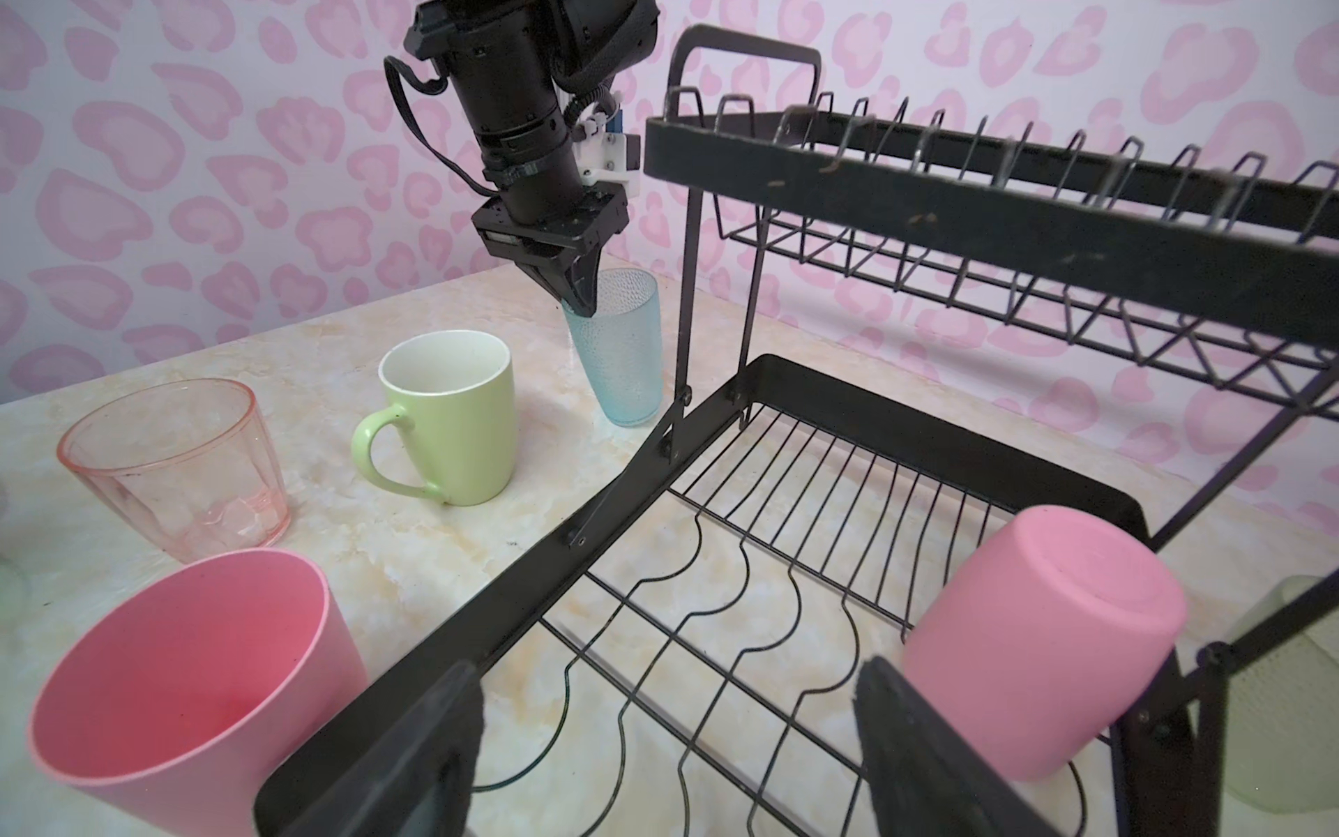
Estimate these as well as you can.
in camera coordinates (x right, y down, z forward), what is the position of the pale-green mug? use cm.
(-16.9, -3.2, 35.6)

